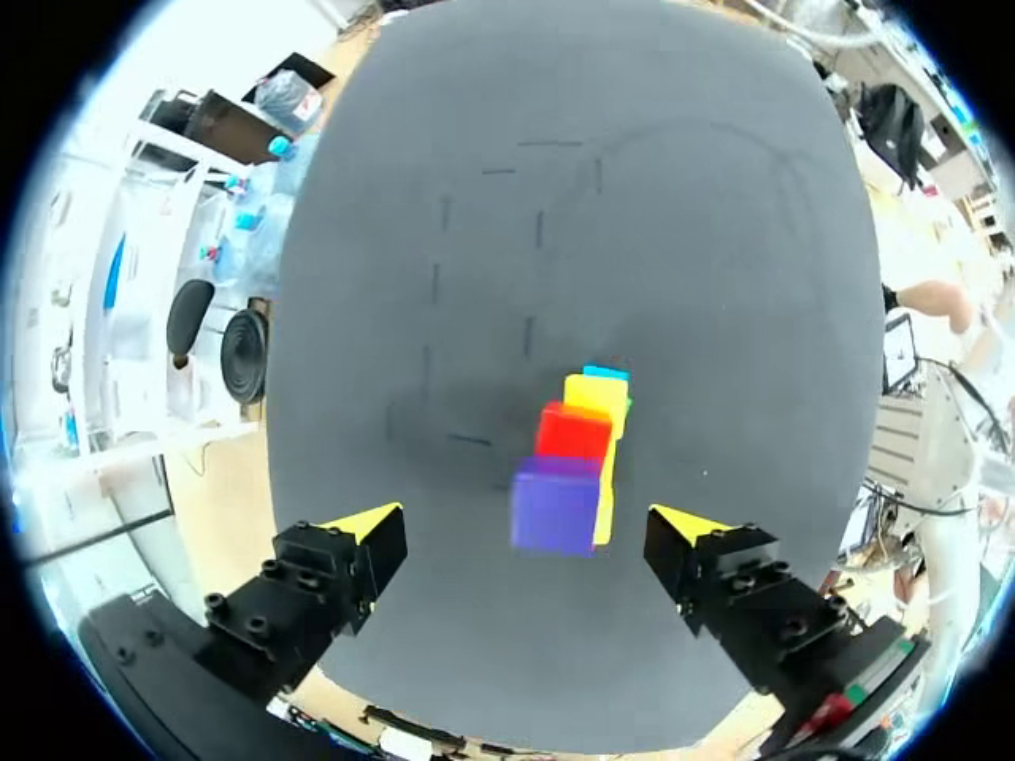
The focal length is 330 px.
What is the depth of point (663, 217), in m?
0.23
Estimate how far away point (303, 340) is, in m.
0.29
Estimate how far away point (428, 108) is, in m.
0.26
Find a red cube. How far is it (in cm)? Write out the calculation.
Pixel: (573, 432)
Edge pixels: (539, 427), (610, 435)
Size in the image = sqrt((610 - 539)^2 + (435 - 427)^2) = 71 px
True size ≈ 3.0 cm
Distance from the camera = focal length * true size / size in the image = 330 * 3.0 / 71 = 13.9 cm
